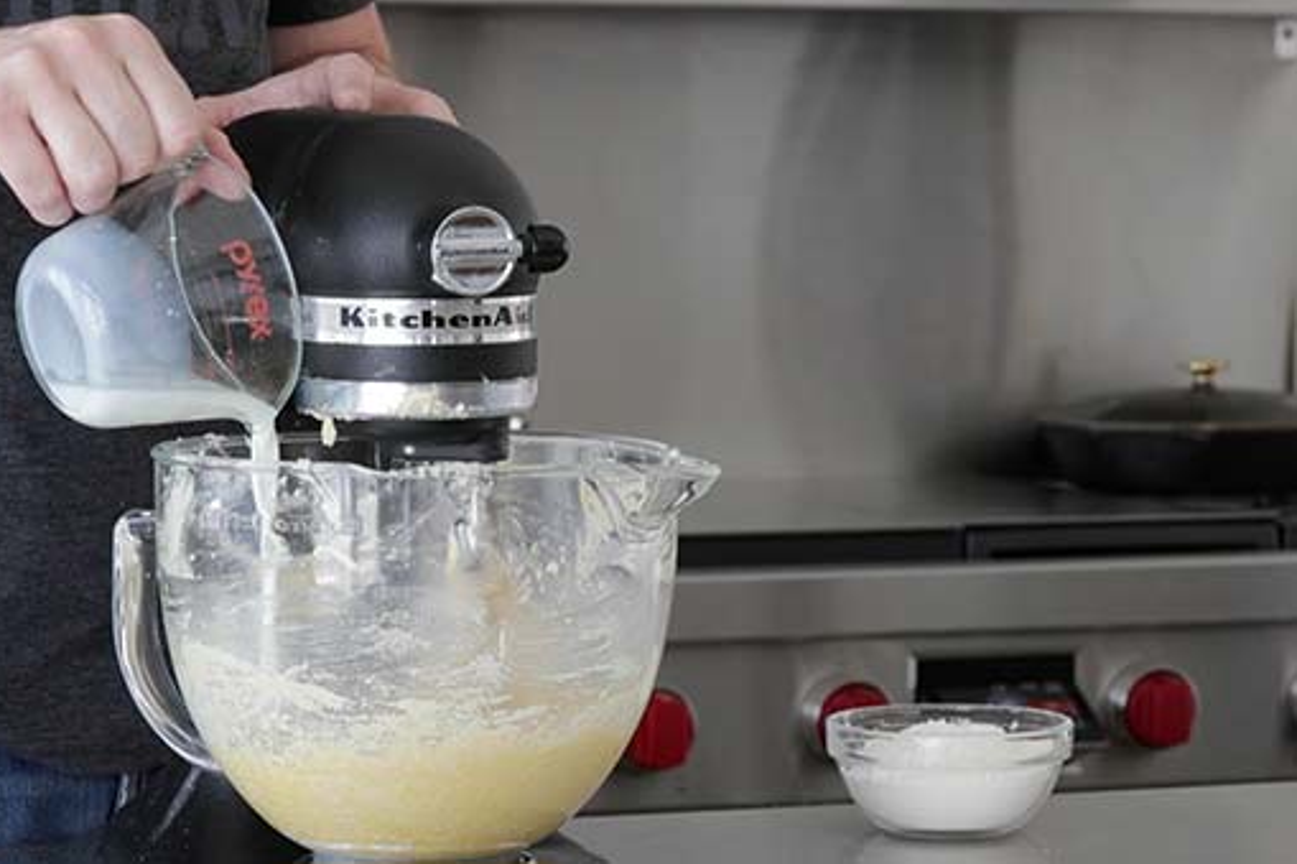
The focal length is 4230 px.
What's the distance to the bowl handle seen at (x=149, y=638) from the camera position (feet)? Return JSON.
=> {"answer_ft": 6.2}
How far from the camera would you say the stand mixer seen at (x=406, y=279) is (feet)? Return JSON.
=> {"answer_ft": 5.9}
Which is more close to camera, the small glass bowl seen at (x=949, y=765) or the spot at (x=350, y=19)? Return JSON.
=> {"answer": "small glass bowl seen at (x=949, y=765)"}
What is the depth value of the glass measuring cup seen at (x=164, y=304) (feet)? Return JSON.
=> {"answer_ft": 5.9}
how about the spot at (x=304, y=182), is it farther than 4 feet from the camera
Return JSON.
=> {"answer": true}
